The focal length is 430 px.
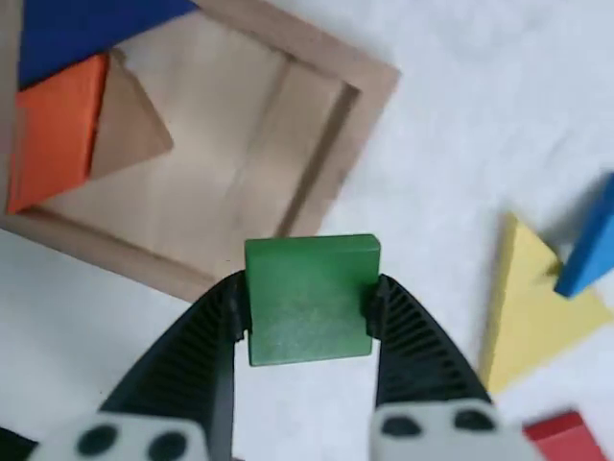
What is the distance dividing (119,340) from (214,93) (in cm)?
13.1

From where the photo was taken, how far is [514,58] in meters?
0.14

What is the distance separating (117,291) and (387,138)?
0.14 meters

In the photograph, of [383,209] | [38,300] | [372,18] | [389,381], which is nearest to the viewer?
[389,381]

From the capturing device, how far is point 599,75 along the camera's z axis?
0.14 metres

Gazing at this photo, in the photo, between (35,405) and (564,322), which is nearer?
(564,322)

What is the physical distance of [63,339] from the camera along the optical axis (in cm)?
20.9

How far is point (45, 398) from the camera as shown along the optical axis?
0.23 metres

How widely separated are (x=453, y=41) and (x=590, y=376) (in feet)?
0.56

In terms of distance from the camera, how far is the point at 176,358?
0.09m

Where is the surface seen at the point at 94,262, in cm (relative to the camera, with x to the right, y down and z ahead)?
(-9.6, 1.4, 18.6)

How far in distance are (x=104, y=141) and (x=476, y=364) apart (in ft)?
0.62

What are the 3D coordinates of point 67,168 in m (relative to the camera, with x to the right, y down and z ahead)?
(-0.091, -0.022, 0.157)

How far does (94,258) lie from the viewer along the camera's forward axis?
7.28 inches

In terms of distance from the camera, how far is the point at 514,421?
0.23 m

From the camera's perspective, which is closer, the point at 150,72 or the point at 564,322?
the point at 150,72

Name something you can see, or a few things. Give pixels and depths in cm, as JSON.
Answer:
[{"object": "yellow triangle", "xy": [533, 306], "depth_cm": 18.1}, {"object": "green square", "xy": [309, 299], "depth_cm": 12.5}, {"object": "wooden tray", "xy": [336, 144], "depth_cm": 15.4}]

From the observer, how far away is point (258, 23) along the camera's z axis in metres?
0.14
